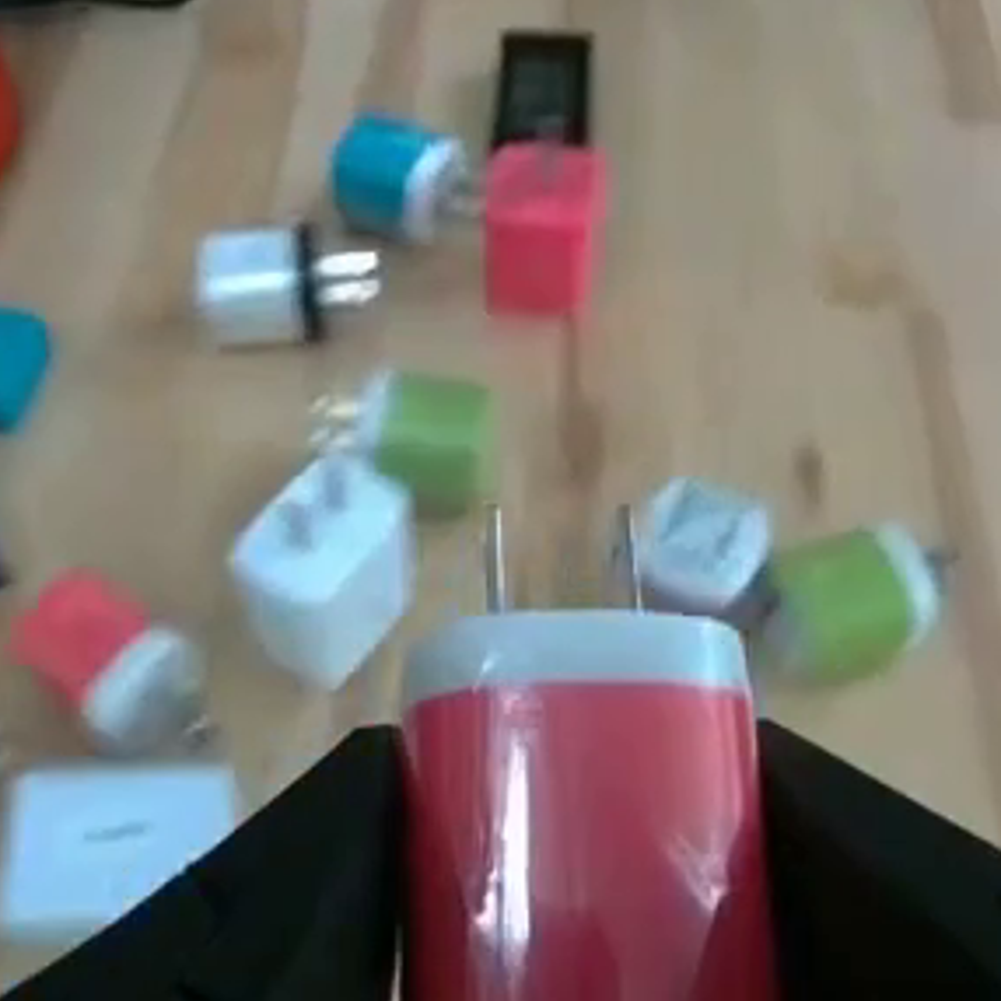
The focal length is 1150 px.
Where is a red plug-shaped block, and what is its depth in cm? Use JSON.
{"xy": [544, 187], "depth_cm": 33.3}
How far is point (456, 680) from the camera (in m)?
0.09
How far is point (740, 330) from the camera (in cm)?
35.8
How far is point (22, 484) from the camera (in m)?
0.32
